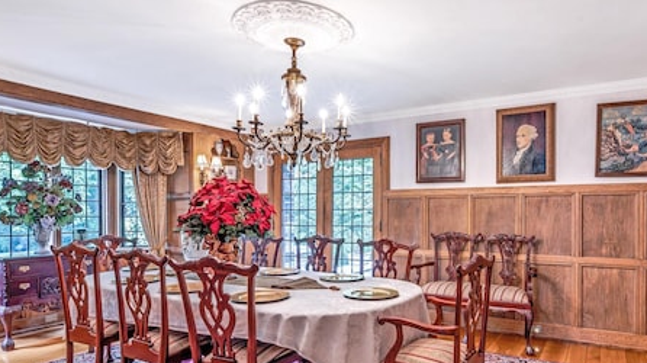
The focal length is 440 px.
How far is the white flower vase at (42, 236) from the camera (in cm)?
441.8
